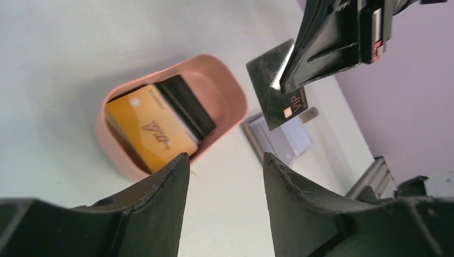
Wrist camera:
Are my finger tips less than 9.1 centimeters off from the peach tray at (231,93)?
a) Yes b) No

b)

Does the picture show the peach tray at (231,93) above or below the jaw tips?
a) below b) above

b)

